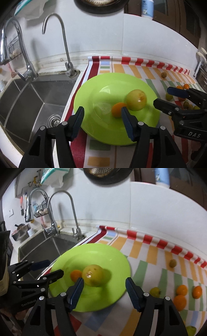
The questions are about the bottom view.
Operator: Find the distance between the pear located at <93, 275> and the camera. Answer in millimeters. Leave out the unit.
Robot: 150
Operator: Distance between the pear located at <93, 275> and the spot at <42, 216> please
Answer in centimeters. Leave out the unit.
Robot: 111.2
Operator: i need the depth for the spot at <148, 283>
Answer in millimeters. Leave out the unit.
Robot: 170
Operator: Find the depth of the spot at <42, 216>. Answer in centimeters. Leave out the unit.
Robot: 70.1
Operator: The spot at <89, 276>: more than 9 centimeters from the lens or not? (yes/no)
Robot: Yes.
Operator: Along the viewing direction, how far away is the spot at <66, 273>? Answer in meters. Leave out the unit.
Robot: 0.204
